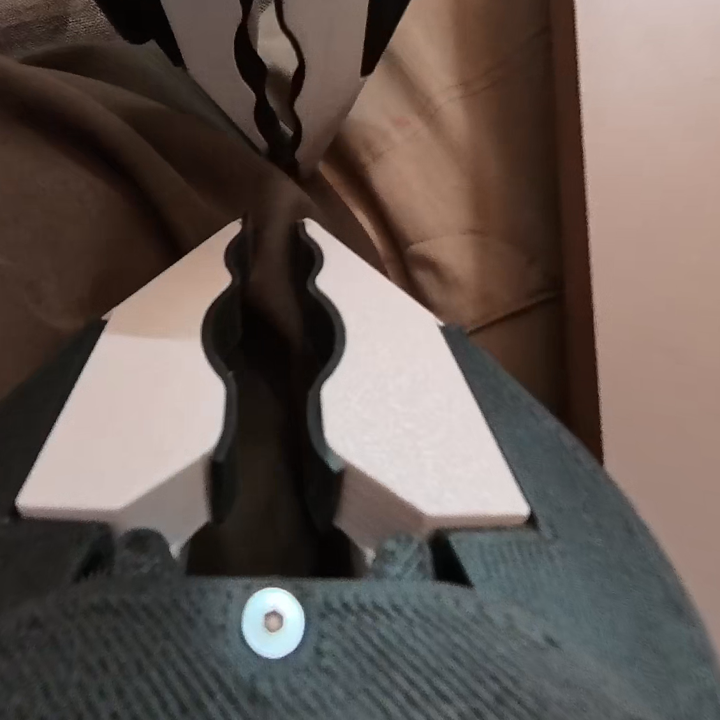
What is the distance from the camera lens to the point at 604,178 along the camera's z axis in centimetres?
12.5

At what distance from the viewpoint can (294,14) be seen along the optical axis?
0.132 metres

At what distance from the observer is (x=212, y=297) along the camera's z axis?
96 mm

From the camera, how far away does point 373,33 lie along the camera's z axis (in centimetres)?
13.9

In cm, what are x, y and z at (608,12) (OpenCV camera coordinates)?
(6.0, -8.6, 12.4)

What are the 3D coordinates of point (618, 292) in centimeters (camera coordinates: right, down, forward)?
(5.5, -1.7, 12.5)

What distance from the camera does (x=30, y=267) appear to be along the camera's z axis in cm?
12.8

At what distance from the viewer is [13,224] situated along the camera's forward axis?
12.9 centimetres

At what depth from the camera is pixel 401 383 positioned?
86mm

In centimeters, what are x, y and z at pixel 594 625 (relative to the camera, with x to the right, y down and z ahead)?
(2.3, 2.6, 6.4)

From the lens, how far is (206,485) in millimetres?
72

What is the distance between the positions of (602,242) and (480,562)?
0.285 feet

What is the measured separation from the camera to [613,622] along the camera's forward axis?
0.065 meters

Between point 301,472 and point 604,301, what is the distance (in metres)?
0.081
